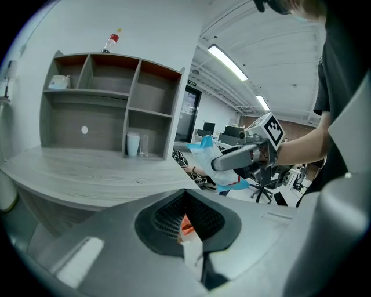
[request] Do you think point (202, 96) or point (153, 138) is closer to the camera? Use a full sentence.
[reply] Looking at point (202, 96) and point (153, 138), what sits nearer the lens is point (153, 138).
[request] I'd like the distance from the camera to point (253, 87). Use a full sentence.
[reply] Point (253, 87) lies at roughly 7.3 feet from the camera.
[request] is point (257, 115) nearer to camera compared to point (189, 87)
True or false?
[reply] False
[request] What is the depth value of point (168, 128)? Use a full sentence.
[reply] In camera coordinates, point (168, 128) has a depth of 1.8 feet.
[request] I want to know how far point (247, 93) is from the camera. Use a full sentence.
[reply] From the lens, point (247, 93) is about 8.8 feet away.
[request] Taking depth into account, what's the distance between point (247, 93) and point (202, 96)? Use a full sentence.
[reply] The actual distance between point (247, 93) and point (202, 96) is close to 6.2 feet.
